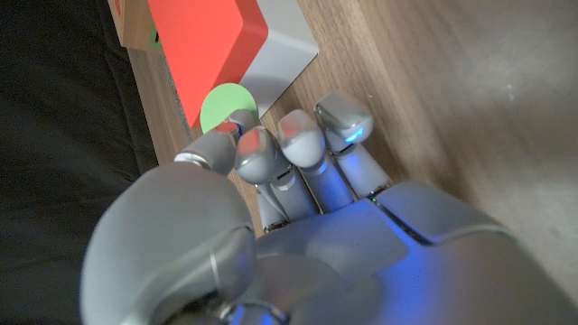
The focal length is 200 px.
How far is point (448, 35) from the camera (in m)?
0.12
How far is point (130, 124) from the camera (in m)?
0.58
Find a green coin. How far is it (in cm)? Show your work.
Position in the image: (229, 98)
Edges: (201, 111), (253, 99)
Apparent size = sqrt((253 - 201)^2 + (111 - 99)^2) = 53 px
Actual size ≈ 3.3 cm
Depth = focal length * actual size / apparent size = 200 * 3.3 / 53 = 12.5 cm
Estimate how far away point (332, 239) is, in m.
0.07
